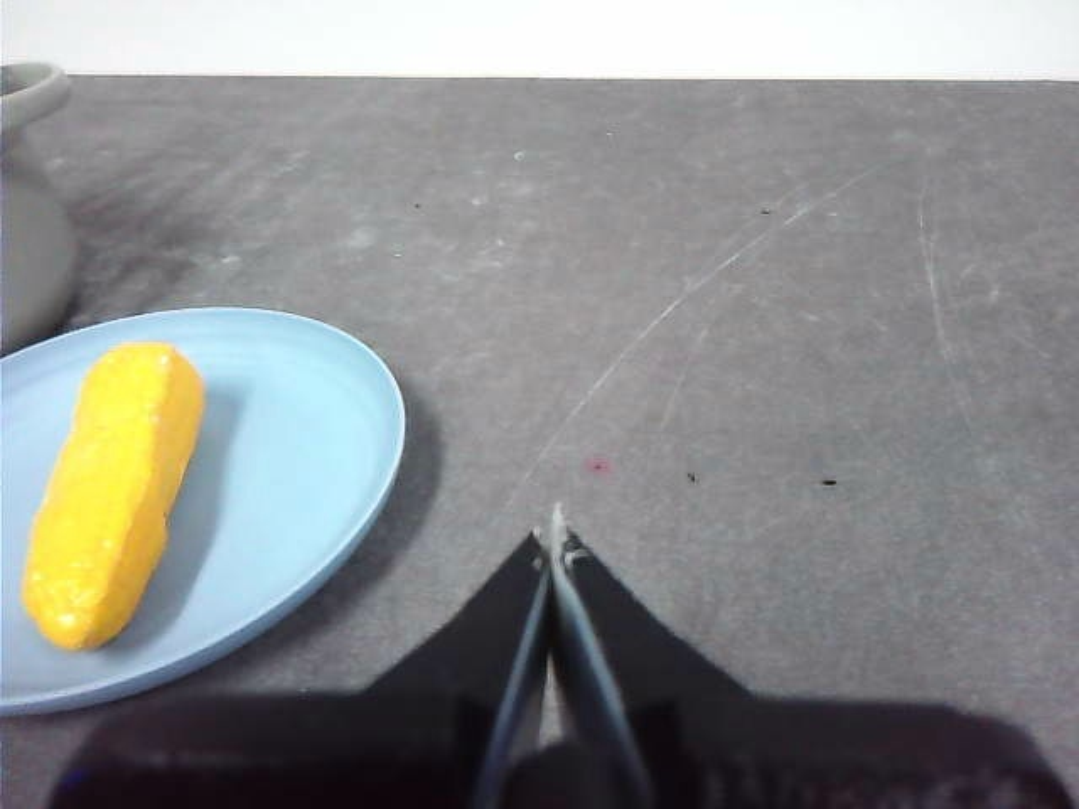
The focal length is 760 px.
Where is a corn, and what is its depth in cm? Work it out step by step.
Pixel: (98, 535)
Opposite edges: (52, 473), (165, 513)
Size in pixels = sqrt((165 - 52)**2 + (513 - 473)**2) = 120 px
Real size ~ 3.9 cm
Distance from the camera = focal length * real size / size in pixels = 760 * 3.9 / 120 = 24.7 cm
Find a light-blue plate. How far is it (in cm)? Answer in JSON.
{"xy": [300, 439], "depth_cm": 31.1}
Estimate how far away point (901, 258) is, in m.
0.422
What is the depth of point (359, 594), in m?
0.255
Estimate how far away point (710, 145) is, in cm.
56.4
